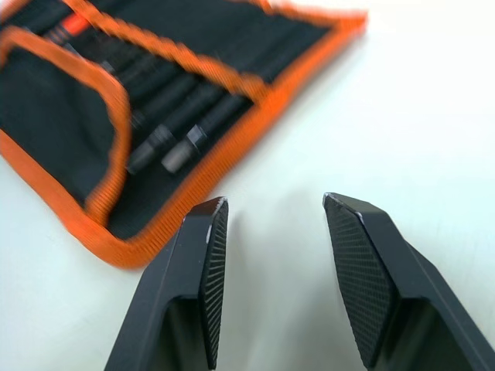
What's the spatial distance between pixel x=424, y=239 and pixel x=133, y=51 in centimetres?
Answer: About 15.9 centimeters.
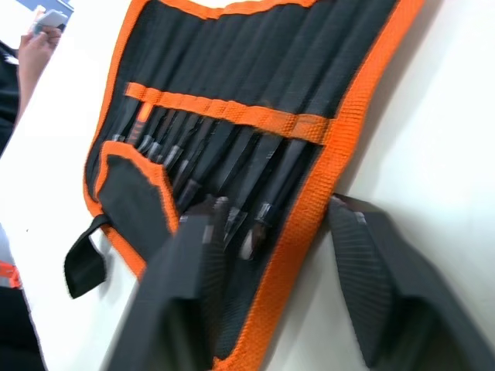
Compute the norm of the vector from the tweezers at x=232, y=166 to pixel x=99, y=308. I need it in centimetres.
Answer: About 12.2 centimeters.
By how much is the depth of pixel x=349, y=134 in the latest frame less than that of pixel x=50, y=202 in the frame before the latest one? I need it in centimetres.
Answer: 2.3 centimeters.
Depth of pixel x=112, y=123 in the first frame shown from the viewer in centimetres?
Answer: About 13.1 centimeters.
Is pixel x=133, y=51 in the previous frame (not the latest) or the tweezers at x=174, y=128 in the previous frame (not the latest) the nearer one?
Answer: The tweezers at x=174, y=128 in the previous frame (not the latest).
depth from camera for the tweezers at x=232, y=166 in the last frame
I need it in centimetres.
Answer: About 12.6 centimeters.
